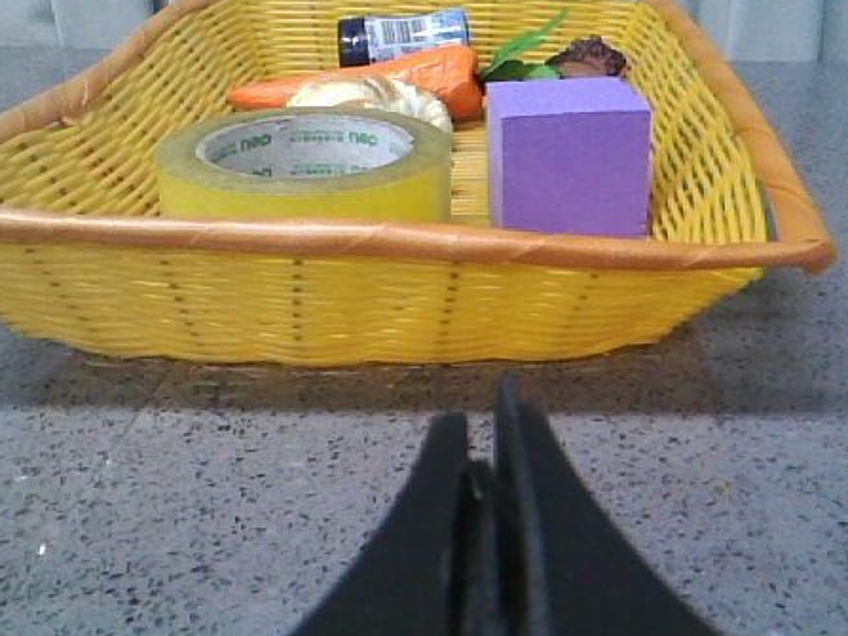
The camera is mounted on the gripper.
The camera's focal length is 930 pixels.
Tool tip moves 22 inches along its heading. Still short of the orange carrot afterwards?
=> No.
What is the depth gap between the gripper fingertips and the purple block, along the approach direction only? Roughly is fine.
=> 10 inches.
whats the distance gripper tips -> the yellow basket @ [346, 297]
Roughly is fine.
=> 7 inches.
